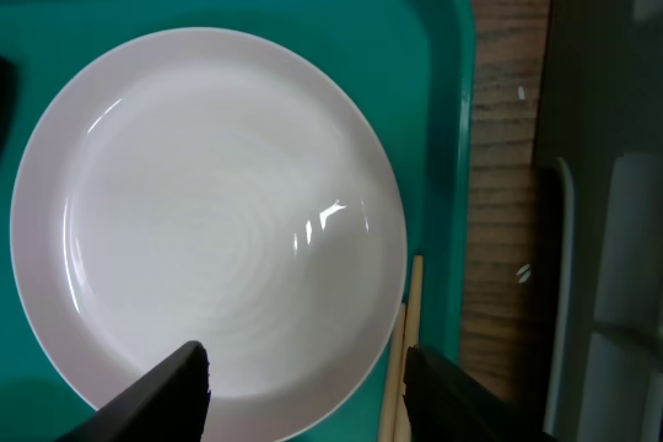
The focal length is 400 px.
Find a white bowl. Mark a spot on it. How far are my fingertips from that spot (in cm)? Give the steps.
Where the fingertips would meet: pixel (304, 365), depth ~ 9.5 cm
White bowl: pixel (206, 227), depth ~ 19.2 cm
Forward = object depth - fingertip depth = 19.2 - 9.5 = 9.7 cm
Right of the fingertips ~ -4.7 cm
Down from the fingertips ~ -3.1 cm
Total distance = sqrt(forward**2 + right**2 + down**2) = sqrt(9.7**2 + (-4.7)**2 + (-3.1)**2) = 11.2 cm
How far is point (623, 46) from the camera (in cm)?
11.2
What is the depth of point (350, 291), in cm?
17.9
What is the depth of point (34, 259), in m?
0.20
